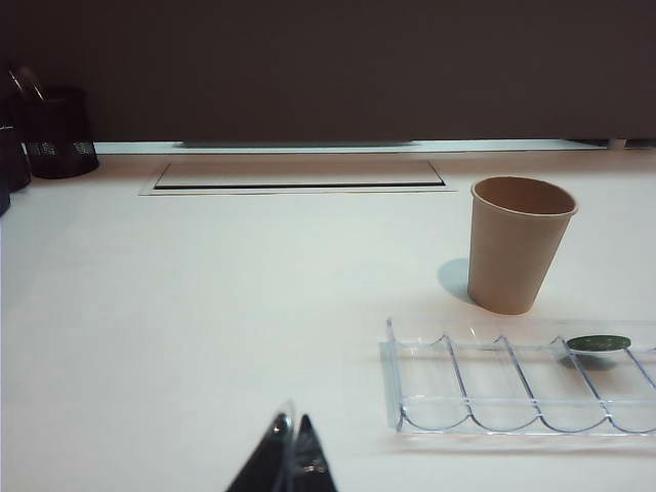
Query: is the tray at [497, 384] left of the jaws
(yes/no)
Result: no
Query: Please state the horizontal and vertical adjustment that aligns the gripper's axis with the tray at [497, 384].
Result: right: 11.3 centimeters; down: 14.8 centimeters
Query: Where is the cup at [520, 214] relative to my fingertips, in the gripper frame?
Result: right: 13.4 centimeters; down: 5.8 centimeters; forward: 23.1 centimeters
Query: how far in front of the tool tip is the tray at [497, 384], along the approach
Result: 16.0 centimeters
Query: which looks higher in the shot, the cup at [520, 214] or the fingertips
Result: the cup at [520, 214]
